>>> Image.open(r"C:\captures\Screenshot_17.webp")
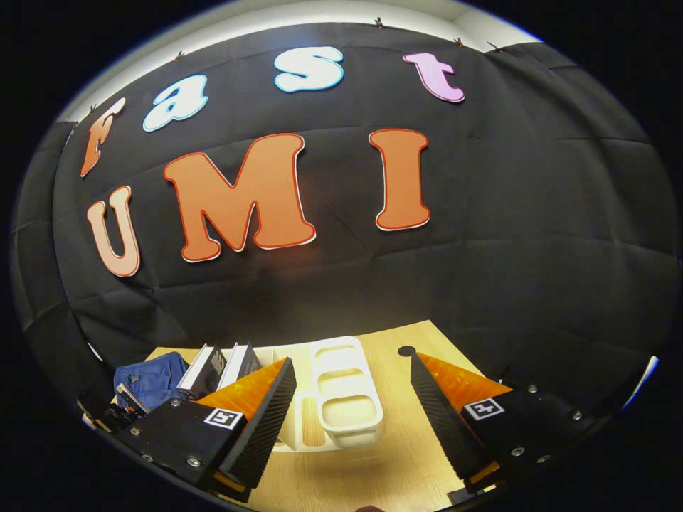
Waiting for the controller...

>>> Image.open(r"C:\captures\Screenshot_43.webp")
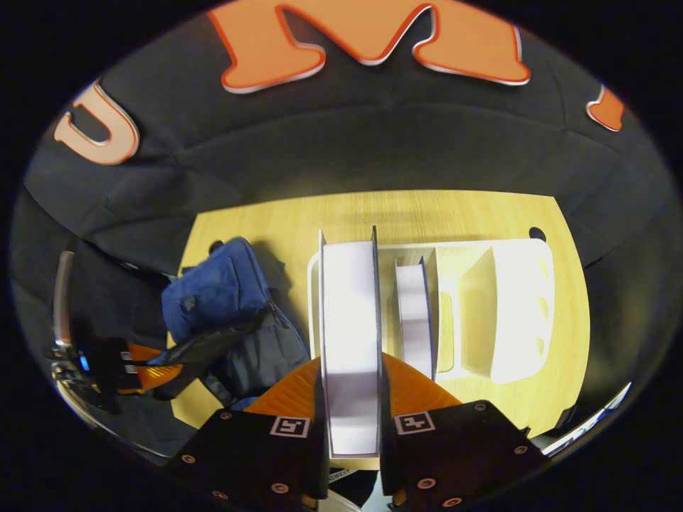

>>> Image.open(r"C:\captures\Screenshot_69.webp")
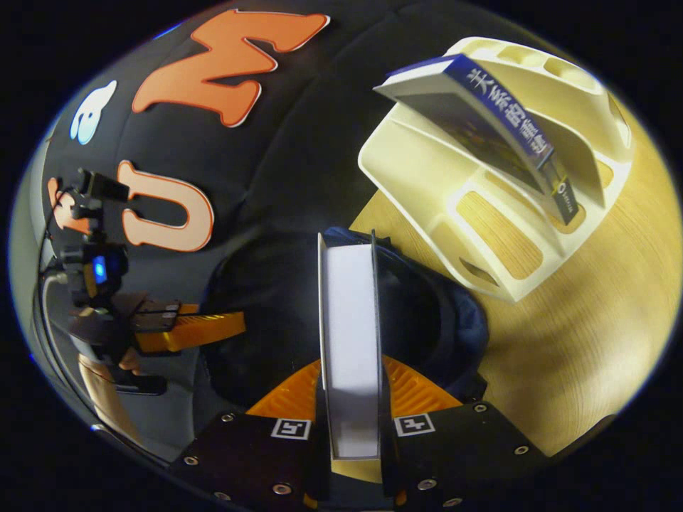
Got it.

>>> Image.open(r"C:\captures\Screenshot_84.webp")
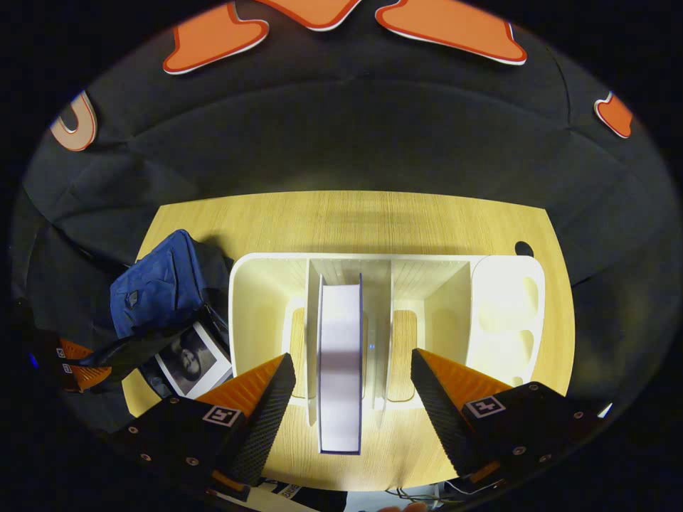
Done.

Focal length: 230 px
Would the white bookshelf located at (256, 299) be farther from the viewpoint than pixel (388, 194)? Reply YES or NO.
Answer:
NO
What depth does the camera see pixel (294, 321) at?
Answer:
35.7 cm
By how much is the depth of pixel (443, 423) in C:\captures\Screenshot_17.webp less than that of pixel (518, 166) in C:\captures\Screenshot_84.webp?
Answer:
22.9 cm
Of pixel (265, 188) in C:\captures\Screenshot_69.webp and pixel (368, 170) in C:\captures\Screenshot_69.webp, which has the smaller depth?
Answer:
Pixel (368, 170) in C:\captures\Screenshot_69.webp
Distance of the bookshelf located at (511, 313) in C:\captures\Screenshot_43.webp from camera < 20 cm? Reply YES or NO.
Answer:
NO
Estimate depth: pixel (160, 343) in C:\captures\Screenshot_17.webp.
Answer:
61.7 cm
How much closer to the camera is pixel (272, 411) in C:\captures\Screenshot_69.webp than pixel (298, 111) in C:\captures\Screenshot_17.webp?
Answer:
38.8 cm
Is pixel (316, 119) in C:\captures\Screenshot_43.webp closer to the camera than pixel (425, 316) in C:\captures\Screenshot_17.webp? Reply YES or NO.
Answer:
YES
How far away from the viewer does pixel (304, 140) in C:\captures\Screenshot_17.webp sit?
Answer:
49.0 cm
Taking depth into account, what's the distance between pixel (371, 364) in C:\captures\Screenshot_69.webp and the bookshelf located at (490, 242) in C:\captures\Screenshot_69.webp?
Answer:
26.8 cm
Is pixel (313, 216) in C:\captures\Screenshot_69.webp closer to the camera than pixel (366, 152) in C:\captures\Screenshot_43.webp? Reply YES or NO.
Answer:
NO
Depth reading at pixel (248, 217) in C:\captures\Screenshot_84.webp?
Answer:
45.2 cm
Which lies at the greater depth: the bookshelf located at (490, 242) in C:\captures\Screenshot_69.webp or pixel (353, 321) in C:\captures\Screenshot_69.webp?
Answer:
The bookshelf located at (490, 242) in C:\captures\Screenshot_69.webp
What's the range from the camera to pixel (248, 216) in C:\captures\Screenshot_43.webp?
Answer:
58.4 cm
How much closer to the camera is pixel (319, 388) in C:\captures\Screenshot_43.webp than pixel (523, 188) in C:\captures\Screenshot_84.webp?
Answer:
25.5 cm
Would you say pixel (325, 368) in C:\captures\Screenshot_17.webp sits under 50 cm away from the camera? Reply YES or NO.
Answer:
YES
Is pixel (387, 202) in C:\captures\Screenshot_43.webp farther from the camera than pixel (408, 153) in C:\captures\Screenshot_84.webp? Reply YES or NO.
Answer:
YES
